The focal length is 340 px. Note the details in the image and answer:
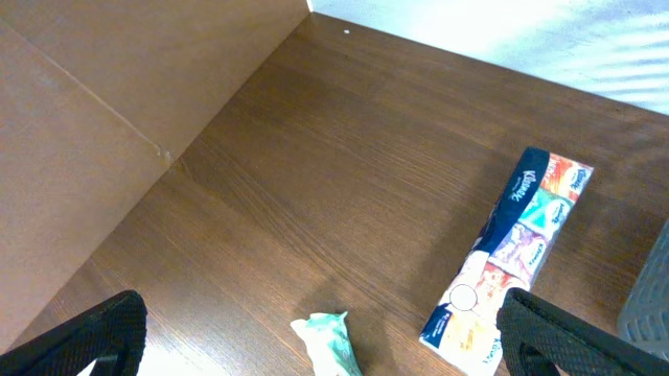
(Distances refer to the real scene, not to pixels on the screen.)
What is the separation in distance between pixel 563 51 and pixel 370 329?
1.492ft

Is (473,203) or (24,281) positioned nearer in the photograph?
(473,203)

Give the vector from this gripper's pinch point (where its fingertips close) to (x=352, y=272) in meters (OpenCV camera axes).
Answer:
(0.024, 0.076, 0.354)

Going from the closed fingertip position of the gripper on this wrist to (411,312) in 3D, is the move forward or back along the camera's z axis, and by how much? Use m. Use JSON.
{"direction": "forward", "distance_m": 0.315}

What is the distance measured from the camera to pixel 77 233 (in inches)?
20.59

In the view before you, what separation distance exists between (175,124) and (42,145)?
0.186 m

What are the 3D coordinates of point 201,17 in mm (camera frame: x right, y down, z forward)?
(-211, -271, 529)

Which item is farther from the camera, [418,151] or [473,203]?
[418,151]

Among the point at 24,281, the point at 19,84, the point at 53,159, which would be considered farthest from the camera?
the point at 24,281

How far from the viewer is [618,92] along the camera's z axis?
1.518 feet

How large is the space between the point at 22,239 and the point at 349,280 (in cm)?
45.4

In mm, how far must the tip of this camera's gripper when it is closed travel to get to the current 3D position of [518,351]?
47

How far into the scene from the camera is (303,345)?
16.61 inches

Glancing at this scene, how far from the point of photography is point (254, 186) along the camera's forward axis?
1.791ft

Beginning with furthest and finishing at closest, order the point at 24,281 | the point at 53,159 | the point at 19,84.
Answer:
the point at 24,281 → the point at 53,159 → the point at 19,84

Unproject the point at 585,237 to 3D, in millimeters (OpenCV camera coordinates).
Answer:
(301, 58, 403)

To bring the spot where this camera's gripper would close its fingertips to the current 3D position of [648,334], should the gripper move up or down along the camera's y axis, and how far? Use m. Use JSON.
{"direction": "down", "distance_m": 0.092}

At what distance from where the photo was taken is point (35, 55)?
0.388 m

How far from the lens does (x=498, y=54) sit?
530mm

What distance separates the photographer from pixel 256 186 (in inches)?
21.45

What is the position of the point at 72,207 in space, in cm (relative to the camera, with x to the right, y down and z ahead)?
(-39.0, 2.7, 49.9)

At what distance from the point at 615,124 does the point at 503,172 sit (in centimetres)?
16.4

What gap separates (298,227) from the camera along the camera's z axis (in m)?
0.496

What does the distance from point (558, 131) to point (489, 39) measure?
173mm

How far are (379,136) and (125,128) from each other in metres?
0.388

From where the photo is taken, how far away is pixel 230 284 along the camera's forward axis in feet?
1.576

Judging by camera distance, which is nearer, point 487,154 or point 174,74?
point 487,154
